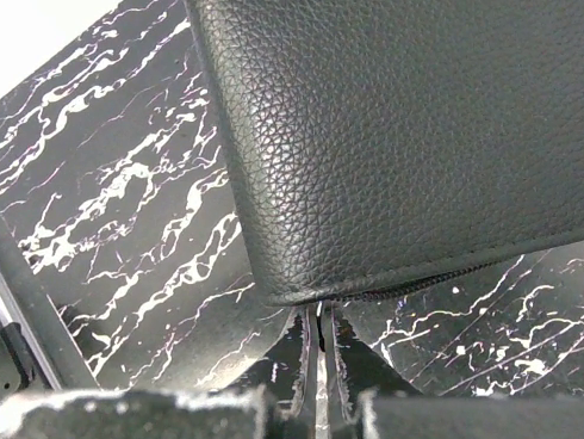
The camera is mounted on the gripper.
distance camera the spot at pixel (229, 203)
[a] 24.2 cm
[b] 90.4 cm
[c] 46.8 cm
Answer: c
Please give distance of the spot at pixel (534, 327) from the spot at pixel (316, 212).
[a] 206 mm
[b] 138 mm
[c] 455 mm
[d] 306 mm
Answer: d
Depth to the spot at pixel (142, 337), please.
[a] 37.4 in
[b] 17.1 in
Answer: b
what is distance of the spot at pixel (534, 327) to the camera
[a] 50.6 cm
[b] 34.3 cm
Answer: b
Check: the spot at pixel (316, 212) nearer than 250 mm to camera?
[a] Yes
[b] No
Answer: a
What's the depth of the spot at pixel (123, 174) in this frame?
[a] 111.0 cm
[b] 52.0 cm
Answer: b
